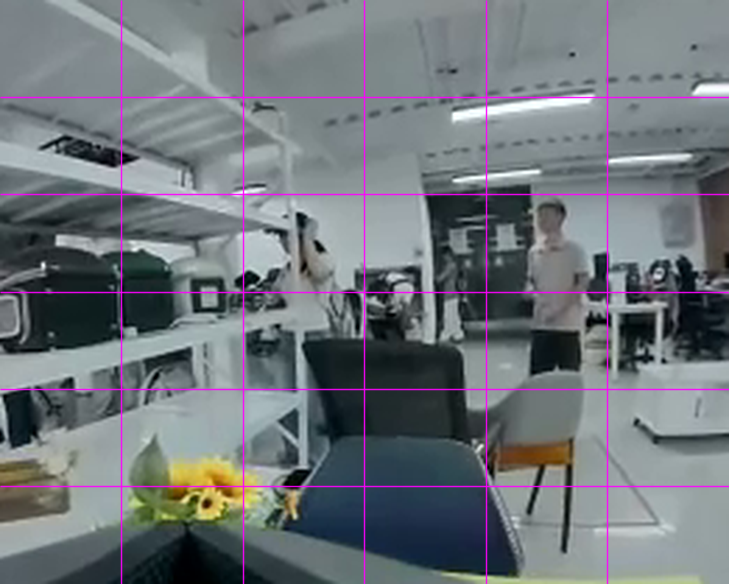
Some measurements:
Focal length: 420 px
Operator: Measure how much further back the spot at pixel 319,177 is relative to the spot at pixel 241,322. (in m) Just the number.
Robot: 4.42
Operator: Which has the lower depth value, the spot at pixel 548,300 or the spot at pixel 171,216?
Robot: spot at pixel 171,216
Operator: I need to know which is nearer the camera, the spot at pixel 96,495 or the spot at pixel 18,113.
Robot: spot at pixel 96,495
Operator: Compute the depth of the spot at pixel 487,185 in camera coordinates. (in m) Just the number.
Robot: 6.36
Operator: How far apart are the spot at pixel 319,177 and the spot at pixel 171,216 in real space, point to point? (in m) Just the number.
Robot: 4.65
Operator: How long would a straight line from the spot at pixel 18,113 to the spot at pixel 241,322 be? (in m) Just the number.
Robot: 1.16
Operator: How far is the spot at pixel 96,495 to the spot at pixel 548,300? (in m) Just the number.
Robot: 3.06
